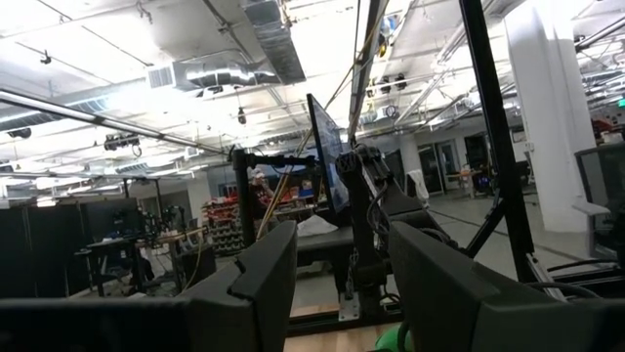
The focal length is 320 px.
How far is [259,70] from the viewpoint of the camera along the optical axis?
382.7 cm

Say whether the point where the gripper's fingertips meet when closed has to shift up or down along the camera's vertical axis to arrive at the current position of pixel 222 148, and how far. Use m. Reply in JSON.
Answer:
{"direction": "up", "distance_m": 0.550}

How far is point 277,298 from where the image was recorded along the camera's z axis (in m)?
0.074

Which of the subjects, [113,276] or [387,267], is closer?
[387,267]

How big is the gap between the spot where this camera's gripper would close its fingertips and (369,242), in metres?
0.653

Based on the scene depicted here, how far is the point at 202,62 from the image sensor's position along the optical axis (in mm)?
3601

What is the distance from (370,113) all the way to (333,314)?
4952mm

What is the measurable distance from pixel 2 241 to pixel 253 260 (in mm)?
4711

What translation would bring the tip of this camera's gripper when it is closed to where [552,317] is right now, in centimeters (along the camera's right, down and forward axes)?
(2.1, -0.1, -6.8)

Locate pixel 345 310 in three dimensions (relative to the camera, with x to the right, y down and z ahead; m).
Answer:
(0.089, 0.390, 0.935)

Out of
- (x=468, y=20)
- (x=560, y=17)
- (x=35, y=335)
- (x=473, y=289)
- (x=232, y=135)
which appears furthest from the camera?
(x=232, y=135)

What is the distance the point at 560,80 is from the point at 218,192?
4.884 metres

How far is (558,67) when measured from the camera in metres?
3.254

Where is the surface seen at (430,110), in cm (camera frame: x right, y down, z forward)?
(200.2, -120.0, 549.1)

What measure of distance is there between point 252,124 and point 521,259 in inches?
198.69

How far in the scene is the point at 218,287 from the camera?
62 millimetres

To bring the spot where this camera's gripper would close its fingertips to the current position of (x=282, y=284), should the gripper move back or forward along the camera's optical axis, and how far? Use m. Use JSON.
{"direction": "back", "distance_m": 0.031}

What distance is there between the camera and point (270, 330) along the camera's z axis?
0.226 feet

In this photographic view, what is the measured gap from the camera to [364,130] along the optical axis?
5618 mm

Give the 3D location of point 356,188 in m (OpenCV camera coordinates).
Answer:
(0.092, 0.020, 0.699)

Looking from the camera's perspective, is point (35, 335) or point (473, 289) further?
point (473, 289)

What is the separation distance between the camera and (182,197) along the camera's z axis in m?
5.295

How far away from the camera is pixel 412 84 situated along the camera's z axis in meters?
5.410

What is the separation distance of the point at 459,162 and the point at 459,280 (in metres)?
6.002

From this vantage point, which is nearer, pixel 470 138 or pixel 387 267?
pixel 387 267

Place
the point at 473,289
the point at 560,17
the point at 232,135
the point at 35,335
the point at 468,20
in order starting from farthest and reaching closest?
1. the point at 232,135
2. the point at 560,17
3. the point at 468,20
4. the point at 473,289
5. the point at 35,335

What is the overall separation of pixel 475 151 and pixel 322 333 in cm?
538.4
